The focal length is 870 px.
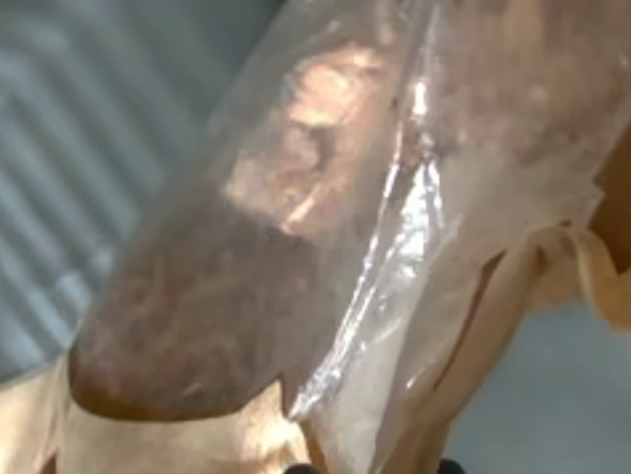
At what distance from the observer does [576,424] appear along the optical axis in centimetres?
19.1

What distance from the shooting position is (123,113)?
0.194 meters

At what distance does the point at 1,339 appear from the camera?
22.2 cm

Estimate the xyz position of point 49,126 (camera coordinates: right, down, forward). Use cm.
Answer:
(-6.1, -2.5, 20.0)

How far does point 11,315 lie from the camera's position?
0.220 meters

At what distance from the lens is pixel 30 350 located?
222mm

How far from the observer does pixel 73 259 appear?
0.210 metres

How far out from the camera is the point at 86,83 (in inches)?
7.62

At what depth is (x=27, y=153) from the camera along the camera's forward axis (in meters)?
0.204

